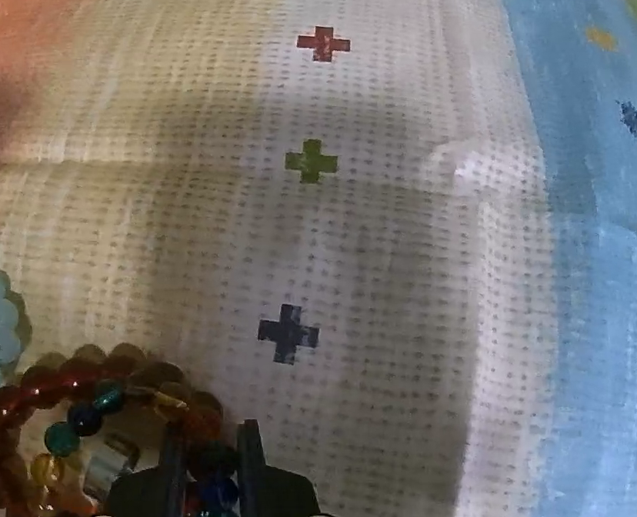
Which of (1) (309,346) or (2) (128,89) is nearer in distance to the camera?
(1) (309,346)

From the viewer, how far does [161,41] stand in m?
0.172

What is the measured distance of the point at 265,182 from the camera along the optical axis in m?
0.147

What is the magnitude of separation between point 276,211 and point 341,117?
0.044 meters

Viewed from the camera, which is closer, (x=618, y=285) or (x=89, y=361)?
(x=89, y=361)

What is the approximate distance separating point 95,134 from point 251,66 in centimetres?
6.3

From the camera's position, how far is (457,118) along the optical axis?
163 millimetres

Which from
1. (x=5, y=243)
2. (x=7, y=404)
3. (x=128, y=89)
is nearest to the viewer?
(x=7, y=404)

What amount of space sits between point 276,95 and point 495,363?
0.373 ft

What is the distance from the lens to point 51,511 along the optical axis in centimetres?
9.9

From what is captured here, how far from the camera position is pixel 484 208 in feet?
0.486

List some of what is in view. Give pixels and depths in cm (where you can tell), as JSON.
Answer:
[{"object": "striped cloth", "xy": [374, 131], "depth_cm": 15.7}, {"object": "dark red amber bracelet", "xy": [35, 392]}]

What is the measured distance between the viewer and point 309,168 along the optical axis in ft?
0.492

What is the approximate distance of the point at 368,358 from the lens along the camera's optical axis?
0.127m

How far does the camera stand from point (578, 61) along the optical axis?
188 millimetres

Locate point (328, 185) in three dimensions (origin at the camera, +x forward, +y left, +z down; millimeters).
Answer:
(148, -3, -23)

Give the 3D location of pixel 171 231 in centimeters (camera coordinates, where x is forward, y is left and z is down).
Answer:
(13.9, 4.4, -0.9)

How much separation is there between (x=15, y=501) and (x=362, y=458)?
3.88 inches
